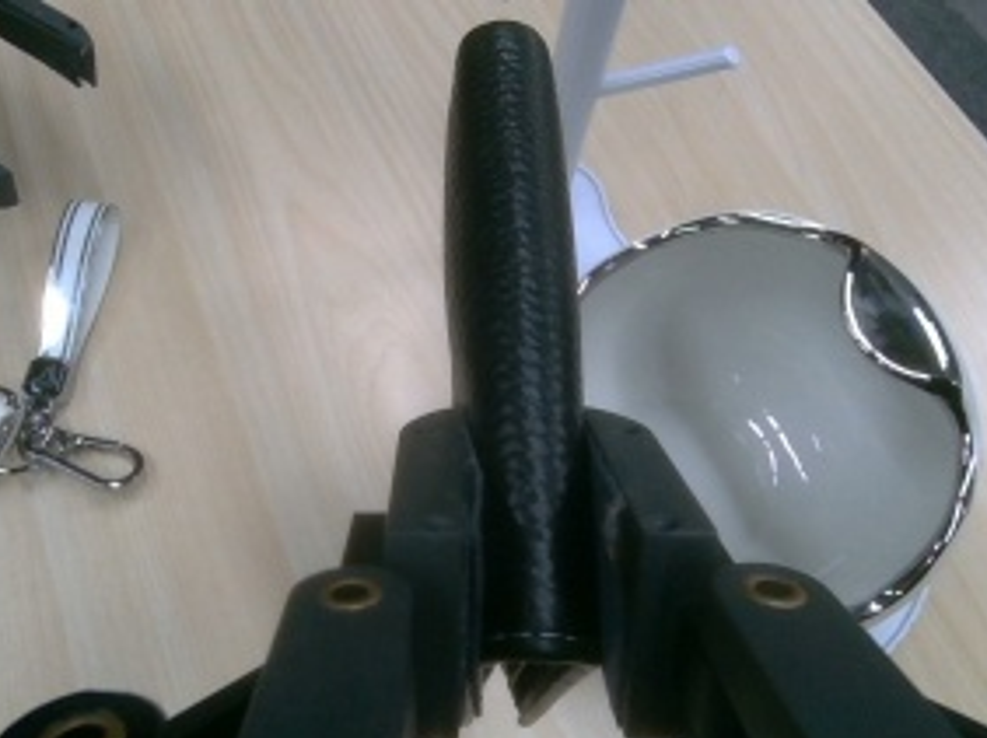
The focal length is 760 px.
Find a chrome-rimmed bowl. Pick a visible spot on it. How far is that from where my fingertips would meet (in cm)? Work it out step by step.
Where the fingertips would meet: pixel (509, 478), depth ≈ 11.2 cm
Chrome-rimmed bowl: pixel (761, 403), depth ≈ 26.2 cm
Ahead = object depth − fingertip depth = 26.2 − 11.2 = 15.0 cm
Right of the fingertips ≈ 9.9 cm
Down from the fingertips ≈ -1.4 cm
Distance = √(ahead² + right² + down²) = √(15.0² + 9.9² + (-1.4)²) = 18.0 cm
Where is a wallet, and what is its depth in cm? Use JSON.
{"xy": [512, 264], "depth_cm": 11.6}
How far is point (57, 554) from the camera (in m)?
0.276
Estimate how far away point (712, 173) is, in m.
0.371
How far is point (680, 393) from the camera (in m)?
0.280
